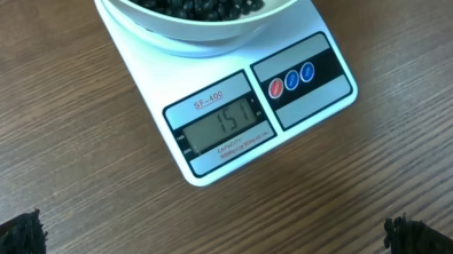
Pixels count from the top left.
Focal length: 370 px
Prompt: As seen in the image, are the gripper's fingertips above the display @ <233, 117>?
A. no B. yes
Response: A.

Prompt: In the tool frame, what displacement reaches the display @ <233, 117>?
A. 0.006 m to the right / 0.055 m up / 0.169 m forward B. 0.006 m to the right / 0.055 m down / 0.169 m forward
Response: B.

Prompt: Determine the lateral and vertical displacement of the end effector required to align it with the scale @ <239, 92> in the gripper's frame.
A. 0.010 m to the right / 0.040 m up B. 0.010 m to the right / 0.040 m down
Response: B.

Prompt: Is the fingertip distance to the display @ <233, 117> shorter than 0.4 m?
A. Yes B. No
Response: A.

